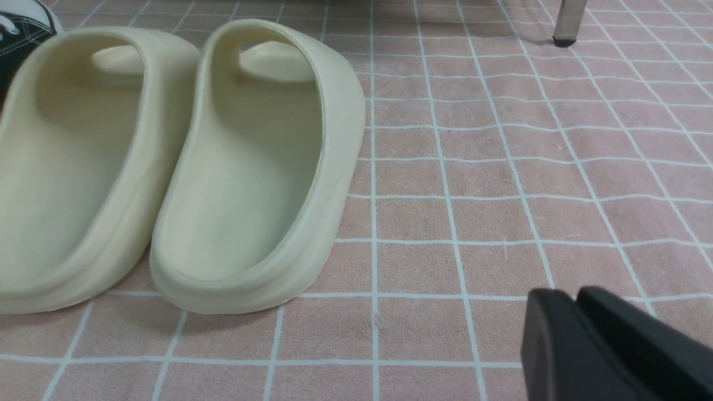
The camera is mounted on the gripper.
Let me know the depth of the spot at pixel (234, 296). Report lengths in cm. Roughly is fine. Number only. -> 25
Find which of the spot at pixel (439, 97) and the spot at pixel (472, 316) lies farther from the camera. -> spot at pixel (439, 97)
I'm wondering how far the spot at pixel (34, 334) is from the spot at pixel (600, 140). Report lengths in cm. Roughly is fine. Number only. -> 39
